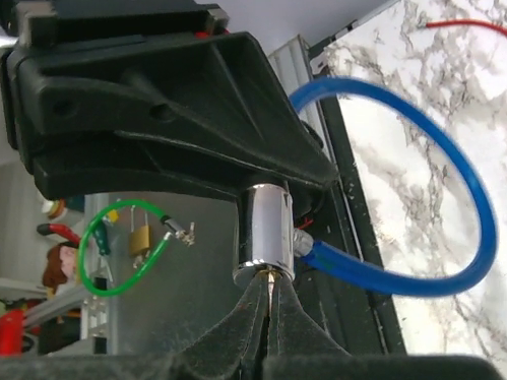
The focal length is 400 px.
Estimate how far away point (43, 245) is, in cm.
230.1
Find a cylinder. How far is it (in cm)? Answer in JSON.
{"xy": [265, 229], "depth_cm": 15.7}
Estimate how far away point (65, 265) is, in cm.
178.2
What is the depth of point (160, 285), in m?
0.69
